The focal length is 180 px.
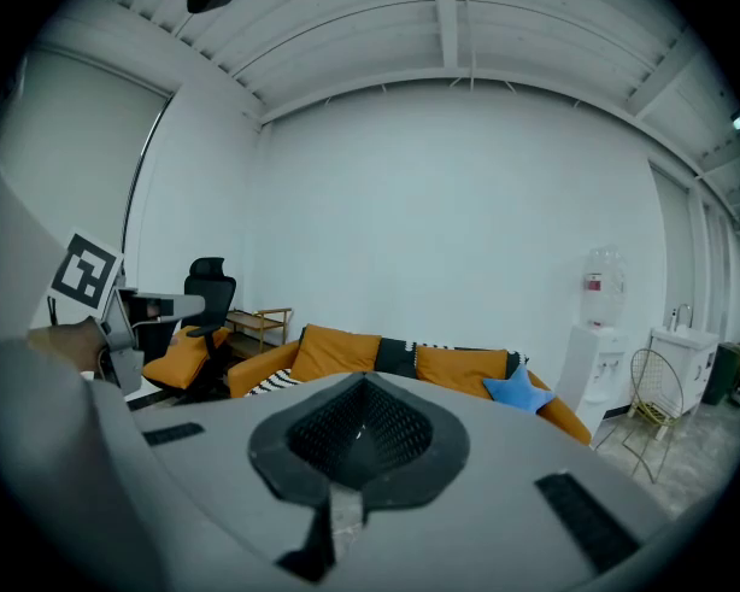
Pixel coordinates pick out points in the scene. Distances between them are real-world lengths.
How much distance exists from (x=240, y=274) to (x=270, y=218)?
0.61m

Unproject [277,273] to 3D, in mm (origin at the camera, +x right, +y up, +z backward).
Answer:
(-783, 190, -1438)

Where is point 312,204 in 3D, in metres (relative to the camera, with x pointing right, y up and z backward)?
(-0.449, 0.717, -1.293)

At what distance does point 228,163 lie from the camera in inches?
46.48

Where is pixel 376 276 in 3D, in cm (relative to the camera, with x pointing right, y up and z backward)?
(4.3, 12.6, -117.8)

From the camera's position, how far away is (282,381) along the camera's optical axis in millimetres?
965

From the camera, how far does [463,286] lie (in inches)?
40.09

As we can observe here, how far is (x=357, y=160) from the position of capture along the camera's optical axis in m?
1.16

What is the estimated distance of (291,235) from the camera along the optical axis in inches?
54.03

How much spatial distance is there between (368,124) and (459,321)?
1608 mm

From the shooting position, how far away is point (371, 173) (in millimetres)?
1133

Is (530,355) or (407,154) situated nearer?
(530,355)

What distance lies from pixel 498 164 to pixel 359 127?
107.8cm

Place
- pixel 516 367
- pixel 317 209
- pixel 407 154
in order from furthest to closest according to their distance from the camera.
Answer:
pixel 317 209 → pixel 407 154 → pixel 516 367

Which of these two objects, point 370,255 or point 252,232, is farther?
point 252,232

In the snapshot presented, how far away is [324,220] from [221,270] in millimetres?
851

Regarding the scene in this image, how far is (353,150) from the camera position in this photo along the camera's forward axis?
115.8 cm

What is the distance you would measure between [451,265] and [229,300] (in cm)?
149.6

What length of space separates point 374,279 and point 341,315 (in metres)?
0.35

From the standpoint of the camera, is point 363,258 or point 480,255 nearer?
point 480,255

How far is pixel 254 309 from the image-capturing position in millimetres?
1541

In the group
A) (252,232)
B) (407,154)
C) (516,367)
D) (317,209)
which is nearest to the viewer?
(516,367)

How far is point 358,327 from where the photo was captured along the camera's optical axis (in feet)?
4.08
